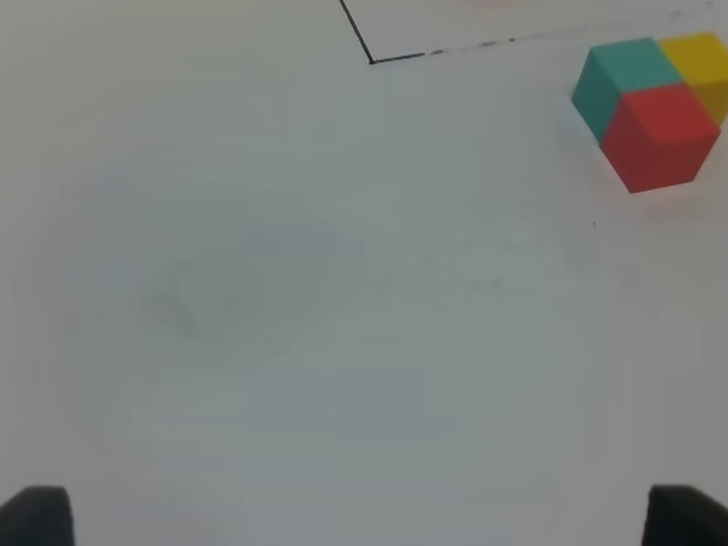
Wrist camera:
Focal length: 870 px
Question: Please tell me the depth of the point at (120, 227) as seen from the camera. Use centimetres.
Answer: roughly 39.9 centimetres

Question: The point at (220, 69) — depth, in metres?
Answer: roughly 0.466 metres

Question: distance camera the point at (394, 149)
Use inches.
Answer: roughly 17.3 inches

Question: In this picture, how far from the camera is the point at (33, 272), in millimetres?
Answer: roughly 382 millimetres

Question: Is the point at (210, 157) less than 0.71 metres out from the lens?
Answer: yes

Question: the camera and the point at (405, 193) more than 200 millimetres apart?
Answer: yes

